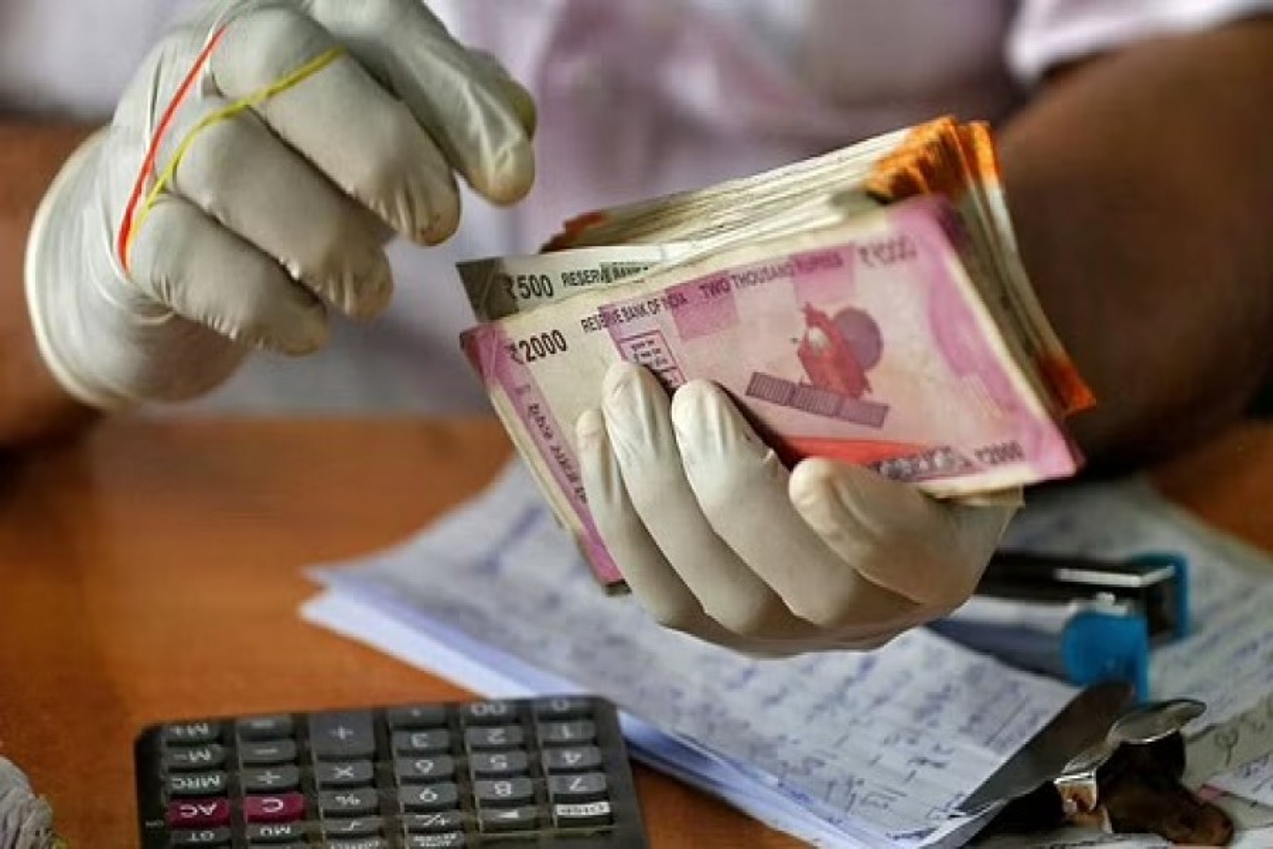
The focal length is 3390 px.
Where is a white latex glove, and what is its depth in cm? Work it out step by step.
Pixel: (767, 529)
Edge pixels: (580, 461), (966, 597)
Size in the image = √((966 - 580)² + (597 - 461)²) = 409 px
Actual size ≈ 10.1 cm
Distance from the camera = focal length × actual size / size in the image = 3390 × 10.1 / 409 = 83.7 cm
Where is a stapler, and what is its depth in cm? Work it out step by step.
Pixel: (1077, 613)
Edge pixels: (932, 624), (1187, 613)
Size in the image = √((1187 - 932)² + (624 - 613)²) = 255 px
Actual size ≈ 7.3 cm
Distance from the camera = focal length × actual size / size in the image = 3390 × 7.3 / 255 = 97.0 cm
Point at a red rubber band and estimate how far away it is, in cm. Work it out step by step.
Pixel: (157, 140)
Edge pixels: (115, 251), (222, 27)
Size in the image = √((222 - 115)² + (251 - 27)²) = 248 px
Actual size ≈ 6.5 cm
Distance from the camera = focal length × actual size / size in the image = 3390 × 6.5 / 248 = 88.9 cm
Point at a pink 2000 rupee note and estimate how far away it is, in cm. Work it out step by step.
Pixel: (794, 362)
Edge pixels: (467, 354), (1040, 384)
Size in the image = √((1040 - 467)² + (384 - 354)²) = 574 px
Actual size ≈ 13.7 cm
Distance from the camera = focal length × actual size / size in the image = 3390 × 13.7 / 574 = 80.9 cm
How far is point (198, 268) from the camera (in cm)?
87.4
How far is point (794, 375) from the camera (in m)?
0.81
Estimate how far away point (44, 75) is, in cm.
119.4
